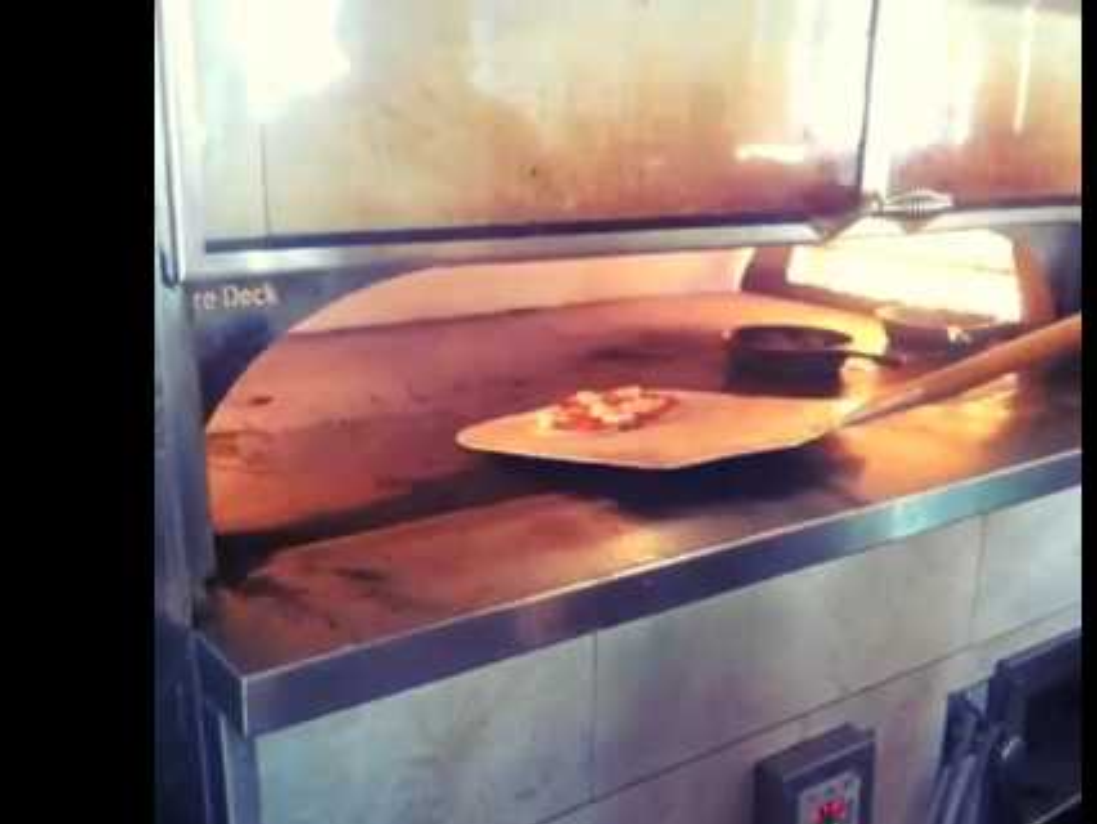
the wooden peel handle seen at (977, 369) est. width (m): 0.04
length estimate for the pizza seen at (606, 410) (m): 0.20
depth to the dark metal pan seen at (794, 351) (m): 2.87
